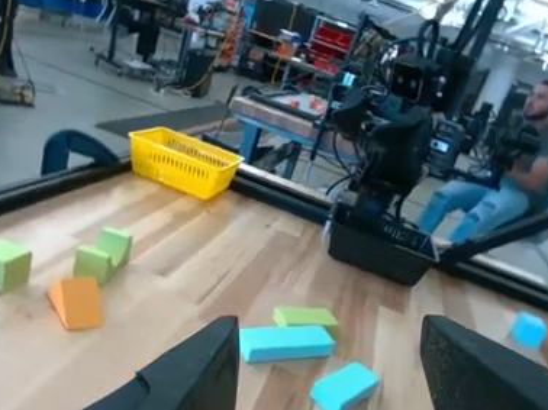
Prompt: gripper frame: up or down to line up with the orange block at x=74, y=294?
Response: down

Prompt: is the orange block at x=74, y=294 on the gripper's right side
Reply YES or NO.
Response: NO

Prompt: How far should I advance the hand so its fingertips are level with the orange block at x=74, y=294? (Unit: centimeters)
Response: 24.1 centimeters

